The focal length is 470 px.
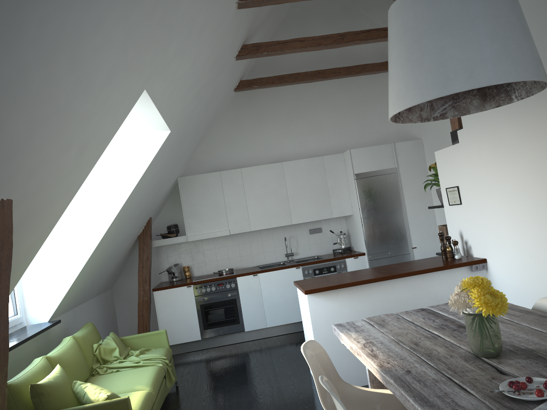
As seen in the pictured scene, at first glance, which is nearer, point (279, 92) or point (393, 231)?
point (393, 231)

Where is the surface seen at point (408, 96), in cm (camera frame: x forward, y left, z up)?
(204, -58, 47)

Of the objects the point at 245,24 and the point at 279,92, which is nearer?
the point at 245,24

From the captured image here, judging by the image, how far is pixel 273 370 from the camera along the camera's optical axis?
4994 mm

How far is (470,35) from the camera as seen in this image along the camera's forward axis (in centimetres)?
191

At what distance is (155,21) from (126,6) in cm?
45

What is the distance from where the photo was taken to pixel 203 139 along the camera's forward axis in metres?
6.83

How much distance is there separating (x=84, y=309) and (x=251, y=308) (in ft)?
6.86

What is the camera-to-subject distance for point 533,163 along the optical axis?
11.2 feet

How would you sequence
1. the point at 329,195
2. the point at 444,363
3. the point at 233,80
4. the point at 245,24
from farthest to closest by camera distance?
the point at 329,195
the point at 233,80
the point at 245,24
the point at 444,363

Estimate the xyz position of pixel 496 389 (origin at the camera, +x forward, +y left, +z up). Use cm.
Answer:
(175, -82, -68)

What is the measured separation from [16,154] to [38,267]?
2718 mm

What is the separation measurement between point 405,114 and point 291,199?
4.34 m

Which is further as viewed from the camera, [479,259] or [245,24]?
[245,24]

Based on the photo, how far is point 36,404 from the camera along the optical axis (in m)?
2.96

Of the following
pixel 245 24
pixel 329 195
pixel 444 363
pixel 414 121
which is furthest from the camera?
pixel 329 195

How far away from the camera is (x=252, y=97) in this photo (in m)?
7.26

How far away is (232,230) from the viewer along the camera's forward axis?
6672 millimetres

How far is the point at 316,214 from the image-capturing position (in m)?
6.79

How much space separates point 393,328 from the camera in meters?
2.94

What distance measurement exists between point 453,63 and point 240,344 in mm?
5141

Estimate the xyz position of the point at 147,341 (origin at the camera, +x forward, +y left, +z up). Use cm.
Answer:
(496, 132, -143)

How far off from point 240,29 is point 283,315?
3.66 m
